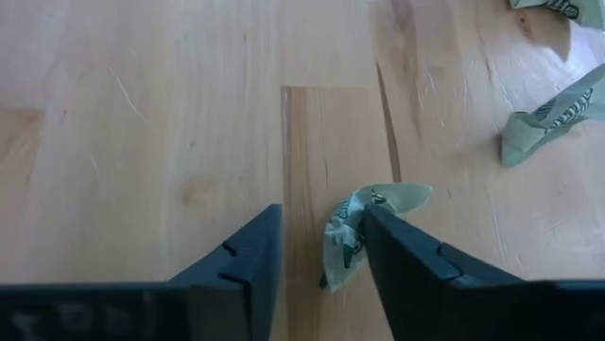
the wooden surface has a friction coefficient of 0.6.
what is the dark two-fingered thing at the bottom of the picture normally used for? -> it's used for gripping and picking things up.
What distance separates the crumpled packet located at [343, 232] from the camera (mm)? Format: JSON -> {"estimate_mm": 102}
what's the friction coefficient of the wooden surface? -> the wooden surface's friction coefficient is 0.6.
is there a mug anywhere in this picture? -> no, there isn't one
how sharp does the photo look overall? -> a bit soft and blurry
